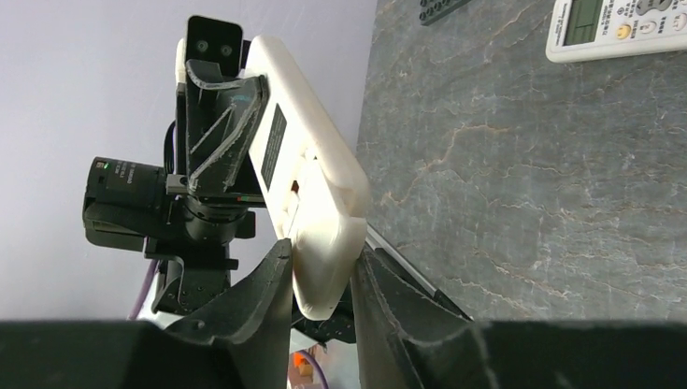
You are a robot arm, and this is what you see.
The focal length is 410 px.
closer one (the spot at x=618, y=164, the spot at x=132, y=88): the spot at x=618, y=164
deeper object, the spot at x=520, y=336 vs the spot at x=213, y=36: the spot at x=213, y=36
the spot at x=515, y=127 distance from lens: 35.3cm
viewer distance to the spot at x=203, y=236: 32.3cm
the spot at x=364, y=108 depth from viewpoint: 66.8cm
